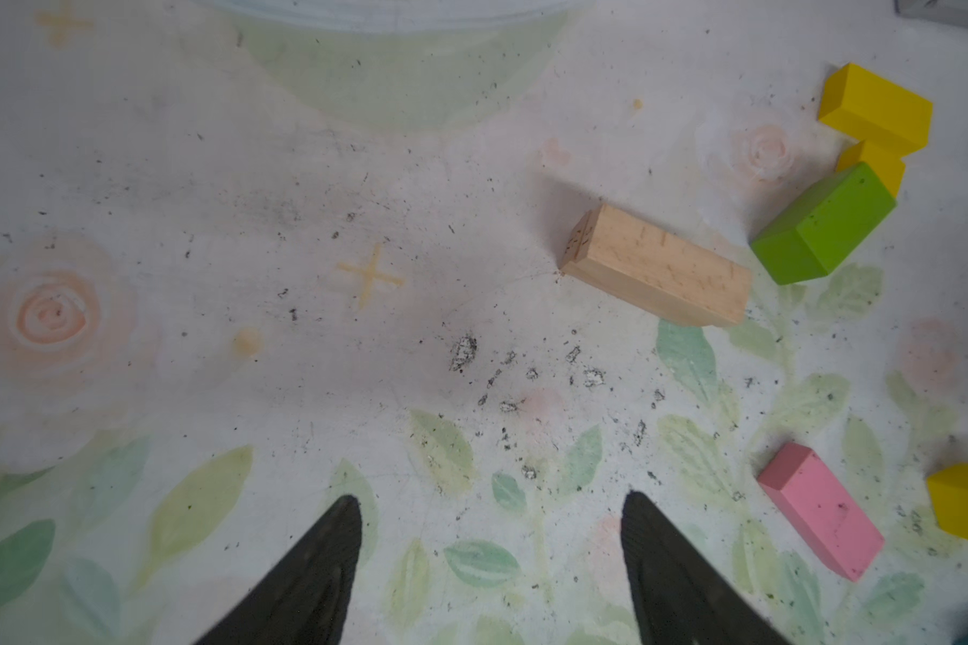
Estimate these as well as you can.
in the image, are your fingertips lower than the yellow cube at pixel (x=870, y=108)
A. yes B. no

A

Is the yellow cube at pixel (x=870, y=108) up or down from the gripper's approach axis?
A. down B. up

B

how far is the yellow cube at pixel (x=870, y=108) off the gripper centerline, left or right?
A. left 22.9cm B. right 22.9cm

B

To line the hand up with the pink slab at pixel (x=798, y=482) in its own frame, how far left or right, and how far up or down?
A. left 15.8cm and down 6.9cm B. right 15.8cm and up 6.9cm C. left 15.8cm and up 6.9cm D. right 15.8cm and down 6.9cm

D

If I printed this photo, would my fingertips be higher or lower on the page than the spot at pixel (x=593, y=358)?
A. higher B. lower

B

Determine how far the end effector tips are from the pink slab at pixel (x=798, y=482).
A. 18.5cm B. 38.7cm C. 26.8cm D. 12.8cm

A

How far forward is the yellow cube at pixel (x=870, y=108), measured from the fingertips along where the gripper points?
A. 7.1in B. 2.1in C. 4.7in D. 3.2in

A

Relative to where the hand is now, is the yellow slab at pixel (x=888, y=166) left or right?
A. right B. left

A

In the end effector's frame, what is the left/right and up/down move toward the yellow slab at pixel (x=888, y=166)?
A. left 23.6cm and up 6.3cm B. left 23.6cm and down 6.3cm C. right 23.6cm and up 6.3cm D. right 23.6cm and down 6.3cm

C

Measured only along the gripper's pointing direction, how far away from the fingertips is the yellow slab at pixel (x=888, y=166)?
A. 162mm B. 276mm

A

